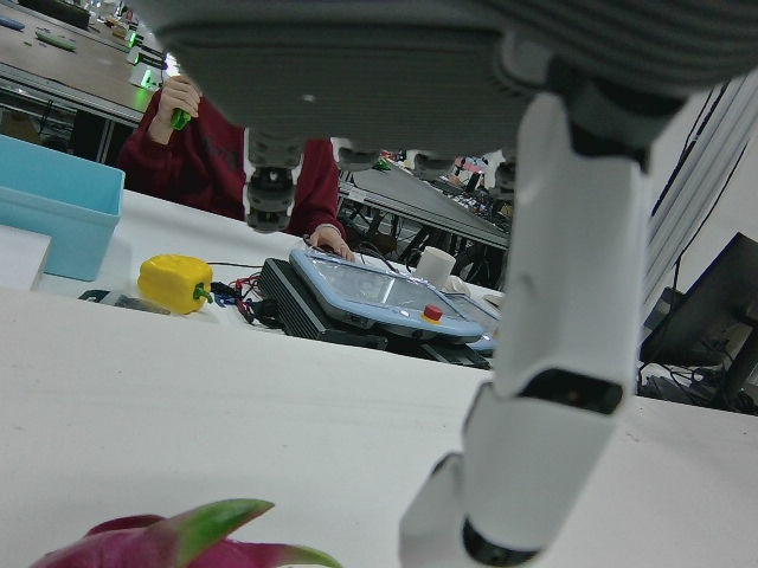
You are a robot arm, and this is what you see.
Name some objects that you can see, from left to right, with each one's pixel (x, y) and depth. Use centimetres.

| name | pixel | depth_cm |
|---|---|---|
| white box | [24, 255] | 60.8 |
| light blue plastic bin | [75, 201] | 85.8 |
| yellow bell pepper | [181, 284] | 73.8 |
| tablet with red button | [361, 296] | 84.2 |
| white mug | [435, 265] | 137.8 |
| black monitor | [715, 323] | 120.1 |

